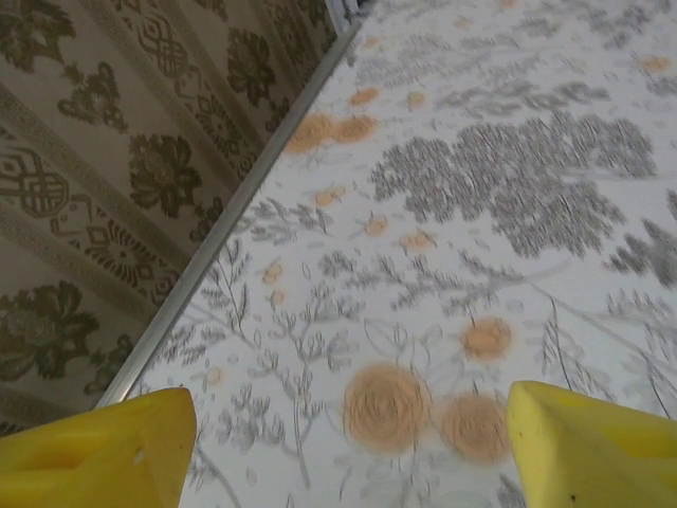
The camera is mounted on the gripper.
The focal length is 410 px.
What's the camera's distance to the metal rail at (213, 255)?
301 mm

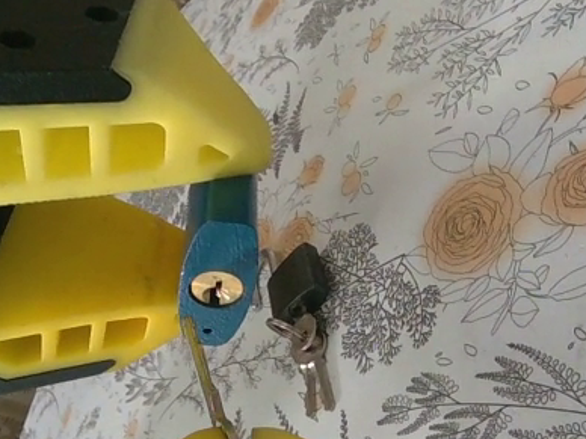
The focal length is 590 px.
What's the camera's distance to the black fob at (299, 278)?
260 mm

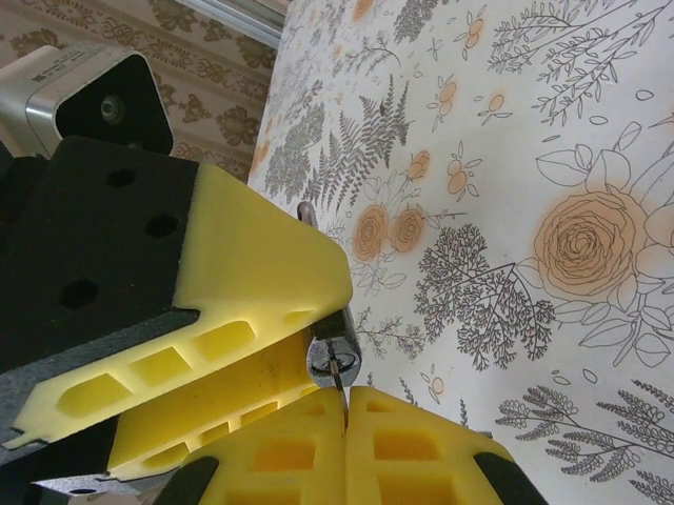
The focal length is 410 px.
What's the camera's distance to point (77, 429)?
74 mm

